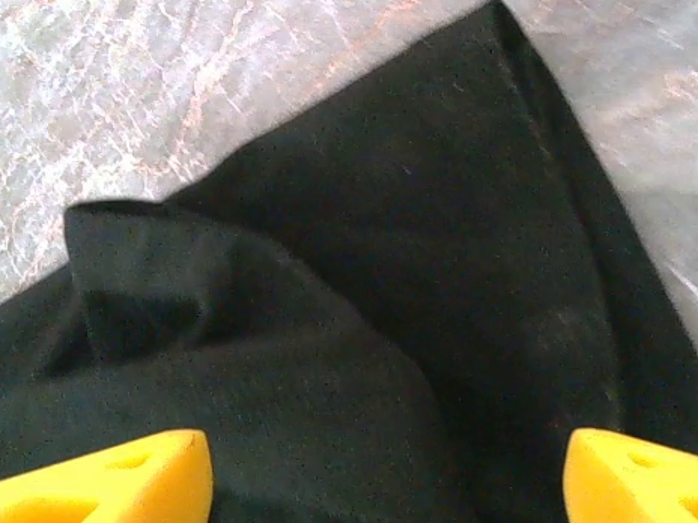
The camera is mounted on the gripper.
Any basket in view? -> no
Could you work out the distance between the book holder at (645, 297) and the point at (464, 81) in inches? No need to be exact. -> can't see any book holder
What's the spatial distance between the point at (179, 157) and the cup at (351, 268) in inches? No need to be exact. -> no cup visible
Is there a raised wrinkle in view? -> yes
